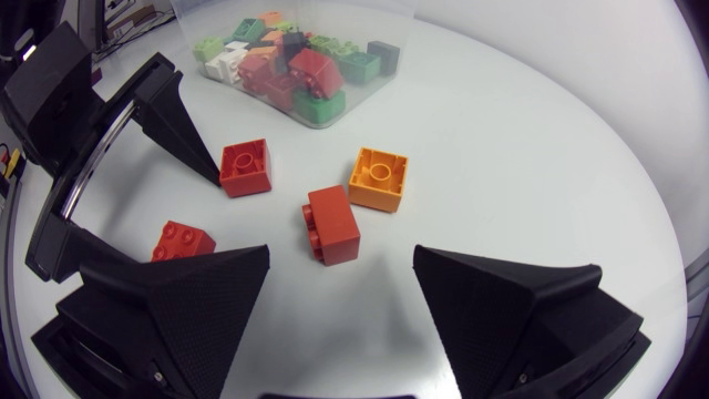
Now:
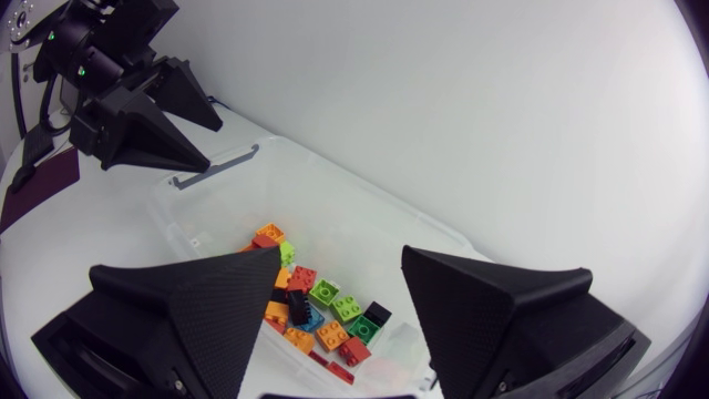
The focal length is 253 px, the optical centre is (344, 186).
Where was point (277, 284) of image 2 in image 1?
[268, 39]
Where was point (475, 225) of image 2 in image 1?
[496, 27]
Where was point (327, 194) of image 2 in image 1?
out of view
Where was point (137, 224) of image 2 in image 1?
hidden
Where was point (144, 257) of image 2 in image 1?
hidden
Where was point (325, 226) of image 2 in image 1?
out of view
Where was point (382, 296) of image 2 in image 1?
[383, 33]
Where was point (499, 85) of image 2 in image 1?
out of view
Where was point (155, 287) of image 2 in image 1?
on the gripper
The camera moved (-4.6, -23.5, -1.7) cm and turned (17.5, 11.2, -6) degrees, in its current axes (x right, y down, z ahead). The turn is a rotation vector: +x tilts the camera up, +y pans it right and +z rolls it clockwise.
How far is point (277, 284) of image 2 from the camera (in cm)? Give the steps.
Match in image 1: (268, 39)
Lens distortion: too large to triangulate
Estimated depth ≈ 30.1 cm
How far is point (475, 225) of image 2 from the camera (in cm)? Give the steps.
Match in image 1: (496, 27)
Lens distortion: too large to triangulate
Estimated depth ≈ 48.7 cm
